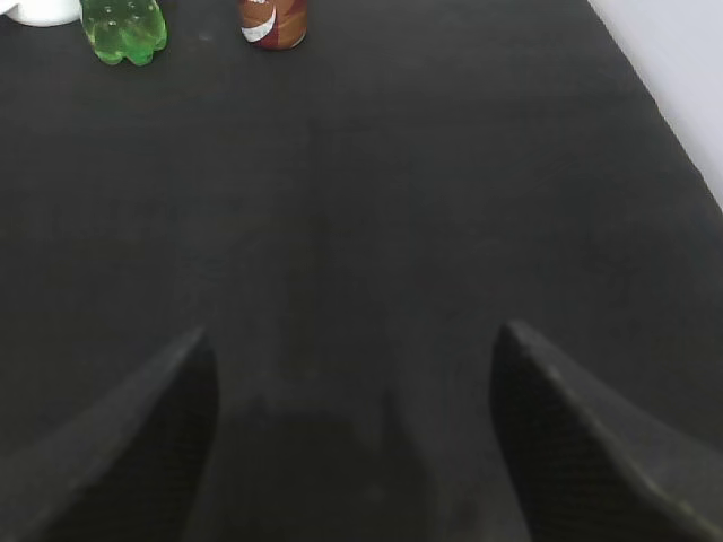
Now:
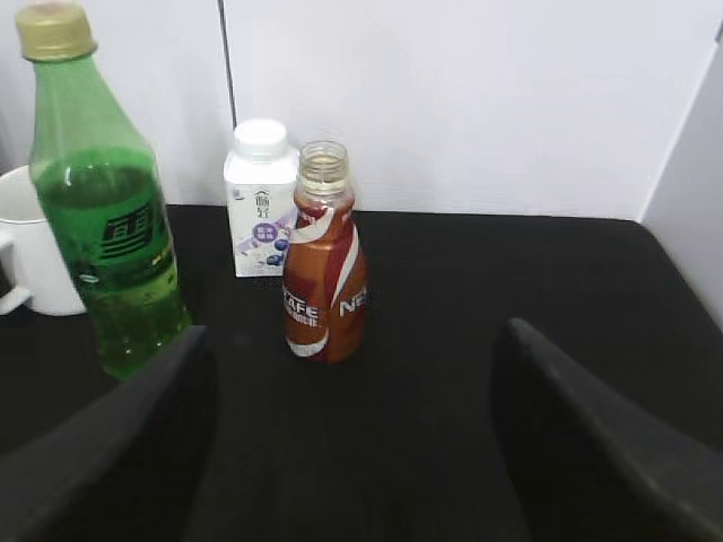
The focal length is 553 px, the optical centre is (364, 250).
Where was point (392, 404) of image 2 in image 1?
[330, 69]
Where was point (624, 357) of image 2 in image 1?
[511, 33]
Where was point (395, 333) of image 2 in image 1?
[332, 28]
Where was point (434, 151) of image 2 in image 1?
out of view
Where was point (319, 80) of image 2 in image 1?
out of view
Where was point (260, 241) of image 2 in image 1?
out of view
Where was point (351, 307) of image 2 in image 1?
out of view
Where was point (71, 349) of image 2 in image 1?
[67, 46]
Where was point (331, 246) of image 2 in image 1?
out of view
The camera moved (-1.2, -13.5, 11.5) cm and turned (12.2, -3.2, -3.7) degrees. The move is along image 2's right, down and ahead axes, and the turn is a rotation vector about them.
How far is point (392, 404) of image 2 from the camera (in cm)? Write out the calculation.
Match in image 1: (330, 69)
Lens distortion: small
Corrected for the turn = (330, 69) rotated by (-12.2, 3.2, 3.7) degrees = (369, 192)
Shift in y = 192 − 404 = -212 px
Pixels from centre = 192 − 250 = -58 px
Depth = (focal length × move down − pixels from centre × move ahead) ÷ shift = (553 × (-13.5) − (-58) × 11.5) ÷ (-212) = (-7465.5 − (-667)) ÷ (-212) = -6798.5 ÷ (-212) = 32.1 cm
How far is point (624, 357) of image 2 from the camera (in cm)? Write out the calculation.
Match in image 1: (511, 33)
Lens distortion: small
Corrected for the turn = (511, 33) rotated by (-12.2, 3.2, 3.7) degrees = (545, 168)
Shift in y = 168 − 357 = -189 px
Pixels from centre = 168 − 250 = -82 px
Depth = (focal length × move down − pixels from centre × move ahead) ÷ shift = (553 × (-13.5) − (-82) × 11.5) ÷ (-189) = (-7465.5 − (-943)) ÷ (-189) = -6522.5 ÷ (-189) = 34.5 cm
